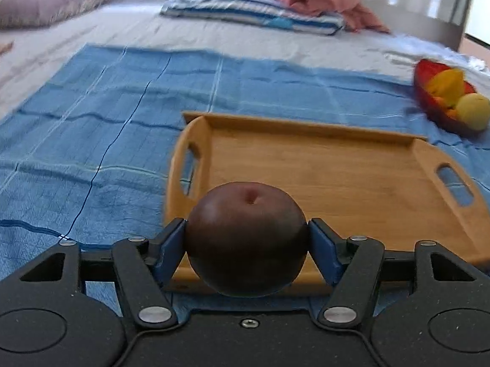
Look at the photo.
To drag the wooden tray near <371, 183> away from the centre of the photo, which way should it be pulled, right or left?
Right.
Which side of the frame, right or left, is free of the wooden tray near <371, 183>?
Left.
